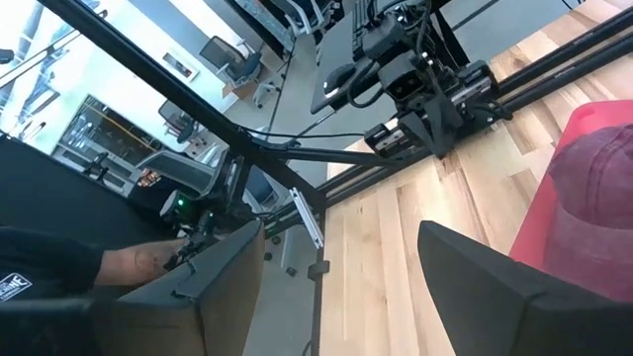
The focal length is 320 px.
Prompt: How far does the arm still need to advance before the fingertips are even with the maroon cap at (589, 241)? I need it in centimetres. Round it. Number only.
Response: 19

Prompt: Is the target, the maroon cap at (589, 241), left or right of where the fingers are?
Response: right

